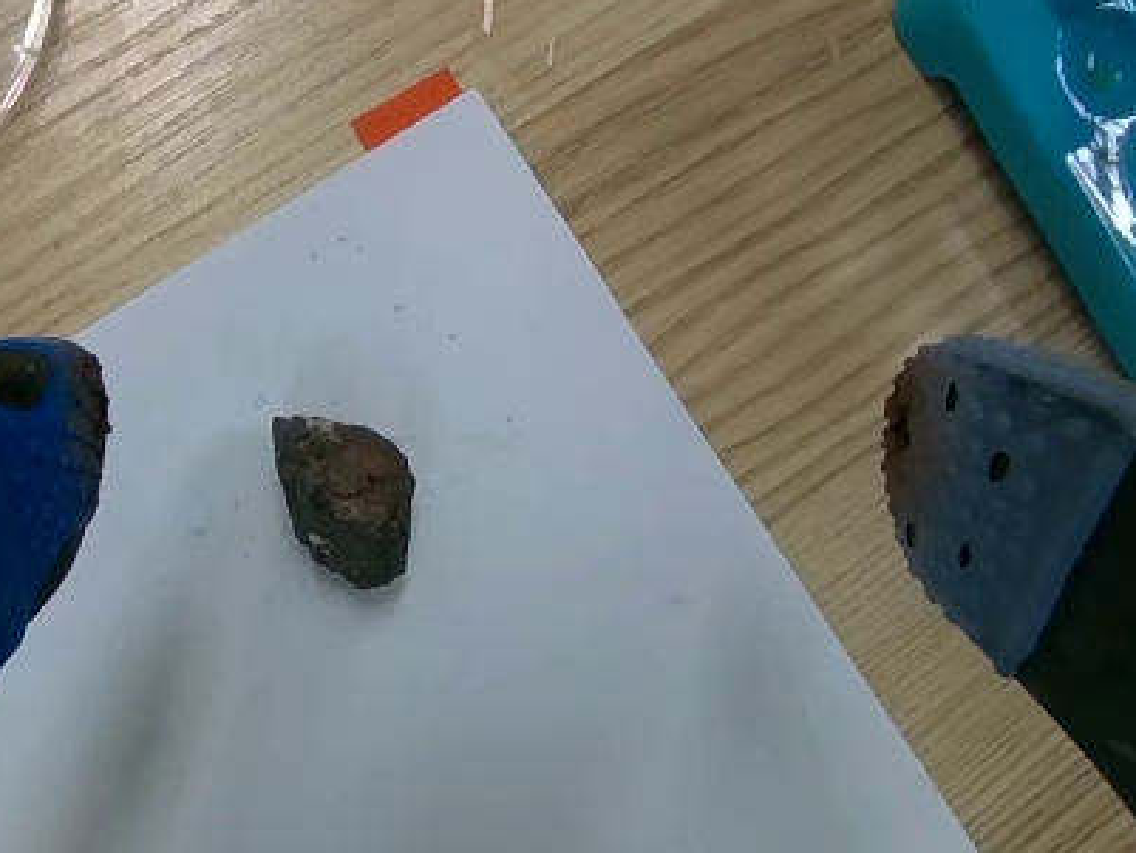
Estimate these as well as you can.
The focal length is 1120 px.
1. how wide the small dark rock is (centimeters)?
approximately 1.8 centimetres
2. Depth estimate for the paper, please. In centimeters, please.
approximately 17.8 centimetres
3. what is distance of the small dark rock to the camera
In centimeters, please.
approximately 15.8 centimetres
